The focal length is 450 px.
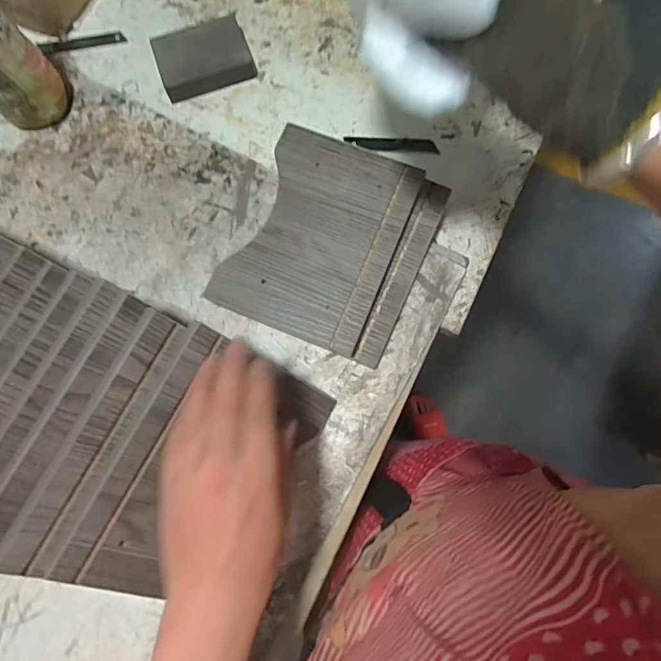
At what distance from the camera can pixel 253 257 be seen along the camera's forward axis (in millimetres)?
419

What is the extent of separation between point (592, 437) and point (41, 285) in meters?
1.441

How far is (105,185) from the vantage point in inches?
18.63

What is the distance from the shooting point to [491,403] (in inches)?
51.94

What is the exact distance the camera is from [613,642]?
13.6 cm

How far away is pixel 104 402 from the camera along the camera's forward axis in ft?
1.017

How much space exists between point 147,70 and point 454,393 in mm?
1079

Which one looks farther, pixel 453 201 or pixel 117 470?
pixel 453 201

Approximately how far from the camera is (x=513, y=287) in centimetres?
136.4

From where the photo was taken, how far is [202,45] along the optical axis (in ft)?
1.633

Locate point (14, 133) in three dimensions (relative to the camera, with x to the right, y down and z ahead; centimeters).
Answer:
(-33.9, -21.2, 48.7)

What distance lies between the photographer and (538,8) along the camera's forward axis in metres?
0.205

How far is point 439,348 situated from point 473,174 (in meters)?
0.876

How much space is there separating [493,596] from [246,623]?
0.138 metres

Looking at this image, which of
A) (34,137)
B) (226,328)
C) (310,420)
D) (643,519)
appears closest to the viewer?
(643,519)

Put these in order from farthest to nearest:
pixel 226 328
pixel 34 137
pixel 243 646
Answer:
pixel 34 137
pixel 226 328
pixel 243 646

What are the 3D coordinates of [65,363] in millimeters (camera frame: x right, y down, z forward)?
(-185, 23, 316)

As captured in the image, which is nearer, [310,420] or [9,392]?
[9,392]

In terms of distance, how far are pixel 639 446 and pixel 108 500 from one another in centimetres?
143.8

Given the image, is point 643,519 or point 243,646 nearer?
point 643,519

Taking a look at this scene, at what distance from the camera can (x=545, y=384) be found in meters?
1.369

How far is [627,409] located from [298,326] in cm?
128.3

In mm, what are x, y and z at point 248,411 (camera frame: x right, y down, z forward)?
(-50, 49, 278)
